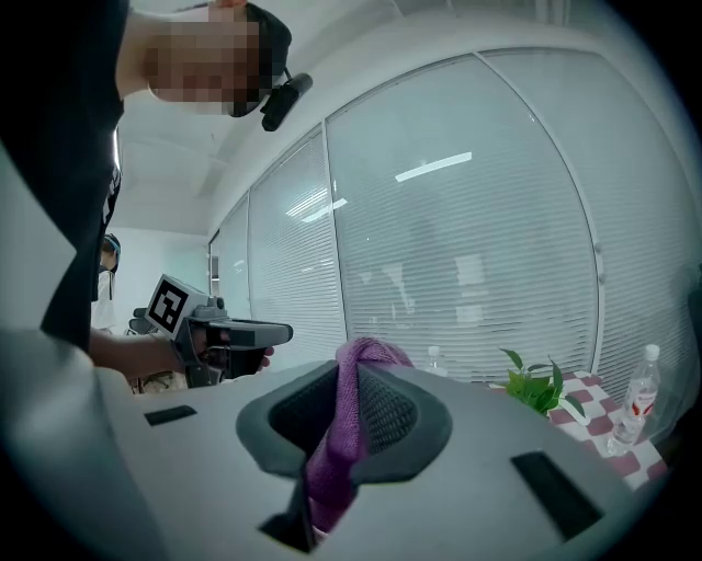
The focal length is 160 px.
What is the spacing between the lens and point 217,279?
7.628 ft

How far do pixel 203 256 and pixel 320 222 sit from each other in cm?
296.4

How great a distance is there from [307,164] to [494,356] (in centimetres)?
146.7

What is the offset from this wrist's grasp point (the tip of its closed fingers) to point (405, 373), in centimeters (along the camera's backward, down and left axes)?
(2.5, -0.1, -3.8)

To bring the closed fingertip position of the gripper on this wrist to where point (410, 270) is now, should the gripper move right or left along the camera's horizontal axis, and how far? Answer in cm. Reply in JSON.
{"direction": "right", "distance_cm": 25.7}

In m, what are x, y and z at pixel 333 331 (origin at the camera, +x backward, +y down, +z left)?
(-0.869, 0.287, 0.084)

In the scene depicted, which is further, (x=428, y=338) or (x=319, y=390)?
(x=428, y=338)

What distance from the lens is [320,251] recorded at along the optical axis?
36.17 inches

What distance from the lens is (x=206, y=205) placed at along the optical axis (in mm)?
2460

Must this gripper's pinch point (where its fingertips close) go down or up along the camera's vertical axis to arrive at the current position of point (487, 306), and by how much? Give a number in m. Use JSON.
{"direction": "down", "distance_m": 0.048}

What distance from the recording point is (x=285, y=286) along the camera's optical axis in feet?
3.614

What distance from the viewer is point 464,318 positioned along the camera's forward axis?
538 mm

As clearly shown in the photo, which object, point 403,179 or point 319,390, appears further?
point 403,179

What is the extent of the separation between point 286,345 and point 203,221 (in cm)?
307.6

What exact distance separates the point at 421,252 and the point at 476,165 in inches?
16.71

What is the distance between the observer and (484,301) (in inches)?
19.63

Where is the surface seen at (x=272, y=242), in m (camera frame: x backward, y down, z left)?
(-1.204, -0.277, 0.597)

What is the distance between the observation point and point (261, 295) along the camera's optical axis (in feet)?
4.249

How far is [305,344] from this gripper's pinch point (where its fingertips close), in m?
1.008

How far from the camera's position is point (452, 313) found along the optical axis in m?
0.564

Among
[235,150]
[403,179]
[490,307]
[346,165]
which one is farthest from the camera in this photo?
[235,150]

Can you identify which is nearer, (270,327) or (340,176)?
(270,327)

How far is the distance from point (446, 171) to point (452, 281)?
1.466 feet

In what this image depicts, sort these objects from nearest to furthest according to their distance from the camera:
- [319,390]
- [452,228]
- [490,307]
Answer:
[319,390], [490,307], [452,228]

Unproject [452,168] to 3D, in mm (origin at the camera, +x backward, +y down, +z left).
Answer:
(-537, -448, -417)

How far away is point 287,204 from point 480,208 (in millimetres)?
1156

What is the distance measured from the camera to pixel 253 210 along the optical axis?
142.3 centimetres
